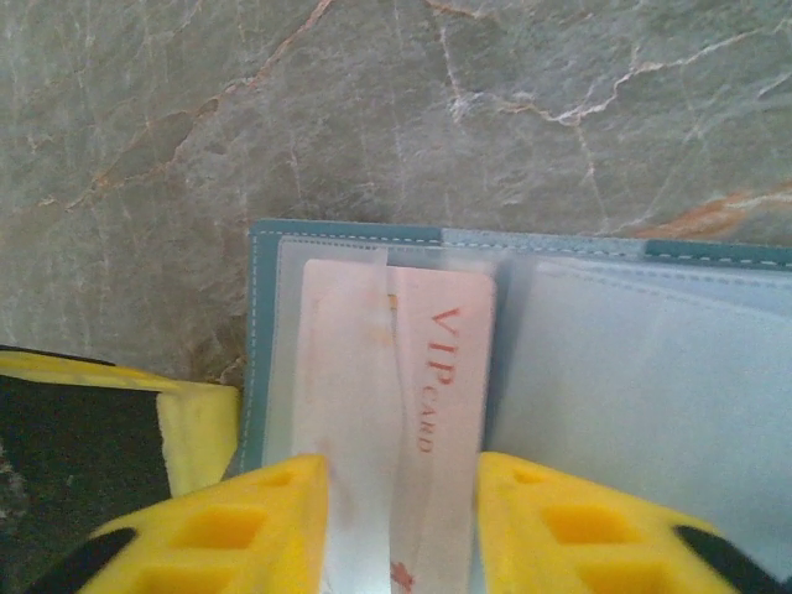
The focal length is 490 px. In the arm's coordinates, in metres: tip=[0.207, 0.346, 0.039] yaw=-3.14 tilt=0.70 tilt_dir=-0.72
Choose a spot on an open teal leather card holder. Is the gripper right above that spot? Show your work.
Open teal leather card holder: at (520, 359)
Going straight down, the gripper lands at: (439, 452)
Offset right in the picture ≈ 0.017 m
Offset up in the picture ≈ 0.021 m
Picture right, in the arm's axes = (cos(yaw), sin(yaw)) = (cos(-3.14), sin(-3.14)) = (-1.000, -0.002)
Picture up, in the arm's axes = (-sin(yaw), cos(yaw)) = (0.002, -1.000)
Move = offset right · picture right + offset up · picture up = 0.017 · (-1.000, -0.002) + 0.021 · (0.002, -1.000) = (-0.017, -0.021) m
Target = tip + move = (0.207, 0.346) + (-0.017, -0.021) = (0.190, 0.325) m
Length of the move = √((-0.017)² + (-0.021)²) = 0.027 m
Lined up (within 0.02 m)? 0.027 ≥ 0.02, so no
